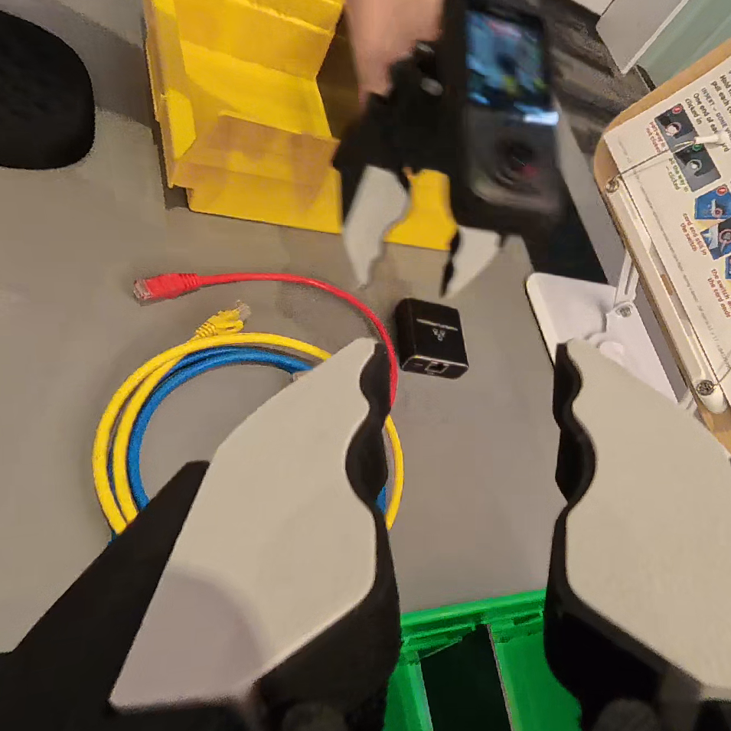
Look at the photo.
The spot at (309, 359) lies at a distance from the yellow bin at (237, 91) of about 26.1 centimeters.
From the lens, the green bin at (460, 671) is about 32.1 centimeters away.
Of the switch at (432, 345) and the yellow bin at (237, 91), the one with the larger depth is the yellow bin.
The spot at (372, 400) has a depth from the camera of 11.1 centimeters.
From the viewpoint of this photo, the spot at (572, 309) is 60.8 centimeters away.
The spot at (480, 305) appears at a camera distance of 55.8 centimeters.
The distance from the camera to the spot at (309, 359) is 45.0 centimeters.
